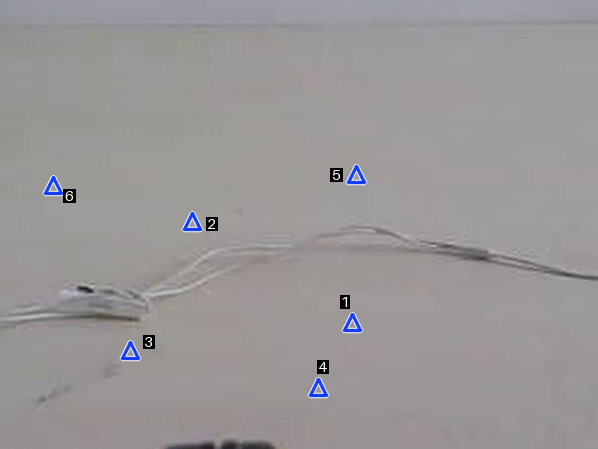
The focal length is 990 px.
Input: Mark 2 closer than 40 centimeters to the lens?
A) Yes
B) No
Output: B) No
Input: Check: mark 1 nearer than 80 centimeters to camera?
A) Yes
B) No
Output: A) Yes
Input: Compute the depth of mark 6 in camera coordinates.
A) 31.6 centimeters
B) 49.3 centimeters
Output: B) 49.3 centimeters
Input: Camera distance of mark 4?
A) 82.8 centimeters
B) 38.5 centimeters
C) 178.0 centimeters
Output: B) 38.5 centimeters
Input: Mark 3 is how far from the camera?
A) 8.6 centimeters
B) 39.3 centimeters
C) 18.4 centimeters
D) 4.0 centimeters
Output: B) 39.3 centimeters
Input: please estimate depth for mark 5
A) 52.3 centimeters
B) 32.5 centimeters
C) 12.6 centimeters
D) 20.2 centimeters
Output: A) 52.3 centimeters
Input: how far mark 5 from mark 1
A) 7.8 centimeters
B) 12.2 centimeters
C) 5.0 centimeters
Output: B) 12.2 centimeters
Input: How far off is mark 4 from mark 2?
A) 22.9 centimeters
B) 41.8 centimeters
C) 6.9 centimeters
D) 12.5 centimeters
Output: D) 12.5 centimeters
